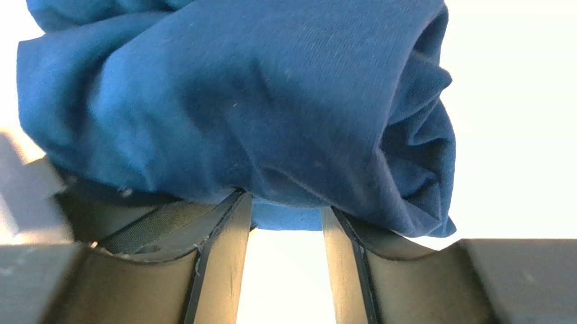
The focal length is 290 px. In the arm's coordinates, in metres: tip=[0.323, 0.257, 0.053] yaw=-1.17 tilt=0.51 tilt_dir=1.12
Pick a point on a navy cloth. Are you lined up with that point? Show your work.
Navy cloth: pixel (193, 99)
Spot straight below the gripper: (305, 160)
Gap right in the image ~ -0.028 m
Gap up in the image ~ 0.054 m
Image right, in the arm's axes = (cos(yaw), sin(yaw)) = (cos(-1.17), sin(-1.17)) = (0.390, -0.921)
Image up, in the arm's axes = (-sin(yaw), cos(yaw)) = (0.921, 0.390)
Move = gap right * image right + gap up * image up = -0.028 * (0.390, -0.921) + 0.054 * (0.921, 0.390) = (0.039, 0.047) m
New position = tip + move = (0.323, 0.257) + (0.039, 0.047) = (0.362, 0.304) m
Distance to move = sqrt(0.039**2 + 0.047**2) = 0.061 m
Lined up (within 0.02 m)? 0.061 >= 0.02, so no
